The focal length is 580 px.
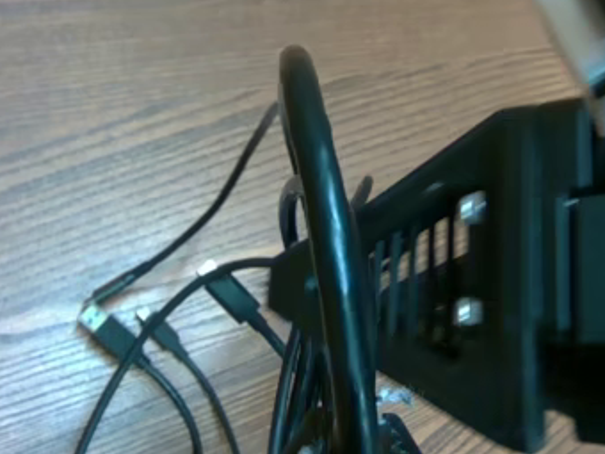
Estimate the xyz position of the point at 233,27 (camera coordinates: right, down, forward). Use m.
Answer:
(-0.054, -0.160, 0.475)

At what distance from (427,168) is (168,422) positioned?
28.4 centimetres

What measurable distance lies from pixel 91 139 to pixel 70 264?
87 mm

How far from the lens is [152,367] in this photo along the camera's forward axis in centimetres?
36.0

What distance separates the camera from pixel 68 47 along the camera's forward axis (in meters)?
0.420

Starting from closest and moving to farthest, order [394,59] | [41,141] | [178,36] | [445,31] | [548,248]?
[548,248]
[41,141]
[178,36]
[394,59]
[445,31]

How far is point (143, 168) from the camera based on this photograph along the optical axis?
1.333 ft

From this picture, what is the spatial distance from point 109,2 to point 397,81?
24.0 centimetres

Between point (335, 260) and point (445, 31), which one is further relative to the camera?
point (445, 31)

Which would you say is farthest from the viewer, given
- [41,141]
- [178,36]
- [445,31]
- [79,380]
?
[445,31]

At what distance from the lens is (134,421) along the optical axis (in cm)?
34.8

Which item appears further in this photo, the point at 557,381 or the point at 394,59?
the point at 394,59

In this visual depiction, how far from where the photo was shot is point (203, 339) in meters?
0.378

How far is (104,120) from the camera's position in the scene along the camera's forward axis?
40.9 cm

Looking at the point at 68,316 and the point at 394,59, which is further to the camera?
the point at 394,59

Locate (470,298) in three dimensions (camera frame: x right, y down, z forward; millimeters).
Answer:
(34, 15, 115)

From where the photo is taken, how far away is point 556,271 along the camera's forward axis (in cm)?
10.1

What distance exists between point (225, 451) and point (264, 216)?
6.31 inches

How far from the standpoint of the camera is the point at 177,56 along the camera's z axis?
0.447 m

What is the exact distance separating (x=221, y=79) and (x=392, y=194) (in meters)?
0.347

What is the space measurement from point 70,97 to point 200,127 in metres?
0.087

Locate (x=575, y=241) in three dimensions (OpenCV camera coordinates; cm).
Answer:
(5.1, 0.3, 10.3)

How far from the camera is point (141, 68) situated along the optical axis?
0.433 m
